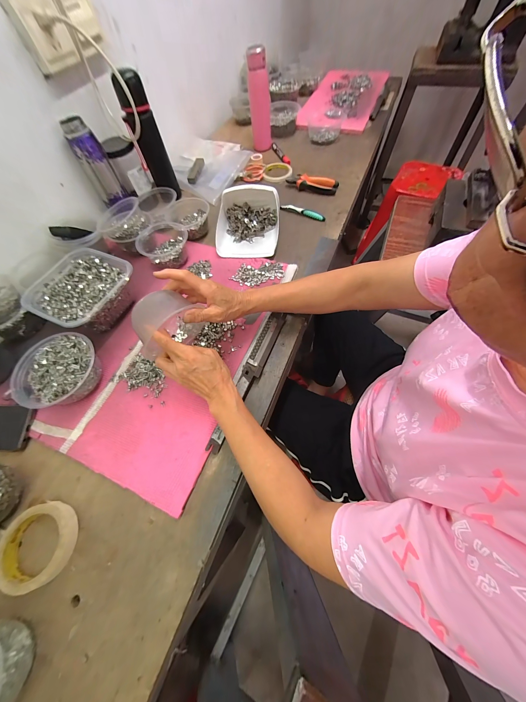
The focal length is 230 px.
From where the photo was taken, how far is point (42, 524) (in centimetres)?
35.2

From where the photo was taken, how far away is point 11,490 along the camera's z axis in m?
0.35

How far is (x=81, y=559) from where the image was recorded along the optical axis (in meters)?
0.33

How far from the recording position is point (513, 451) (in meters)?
0.16

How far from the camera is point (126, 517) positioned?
34.4cm

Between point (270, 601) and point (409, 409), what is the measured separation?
999 mm

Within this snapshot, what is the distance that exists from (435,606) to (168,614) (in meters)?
0.32

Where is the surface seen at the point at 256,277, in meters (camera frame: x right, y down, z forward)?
(-0.014, -0.167, 0.527)

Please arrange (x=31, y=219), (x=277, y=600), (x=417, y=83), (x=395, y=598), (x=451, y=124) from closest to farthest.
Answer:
(x=395, y=598) < (x=277, y=600) < (x=31, y=219) < (x=417, y=83) < (x=451, y=124)

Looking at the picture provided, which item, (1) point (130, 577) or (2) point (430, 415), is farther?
(1) point (130, 577)

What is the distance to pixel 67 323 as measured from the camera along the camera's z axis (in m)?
0.42

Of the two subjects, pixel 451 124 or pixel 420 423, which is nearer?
pixel 420 423

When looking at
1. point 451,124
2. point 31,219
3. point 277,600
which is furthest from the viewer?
point 451,124

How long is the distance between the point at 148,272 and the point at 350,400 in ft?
2.01

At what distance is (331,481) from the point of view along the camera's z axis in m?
0.49

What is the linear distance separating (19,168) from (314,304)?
66.3 centimetres

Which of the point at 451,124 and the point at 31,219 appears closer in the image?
the point at 31,219

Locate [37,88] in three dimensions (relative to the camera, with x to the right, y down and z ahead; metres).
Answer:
(-0.452, -0.526, 0.466)

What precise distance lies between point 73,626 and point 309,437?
47.1 cm

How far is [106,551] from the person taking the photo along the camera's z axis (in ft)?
1.08

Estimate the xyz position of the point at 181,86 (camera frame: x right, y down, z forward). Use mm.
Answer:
(-331, -1073, 945)

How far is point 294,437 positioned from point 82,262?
62.4cm

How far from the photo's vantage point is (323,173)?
28.38 inches
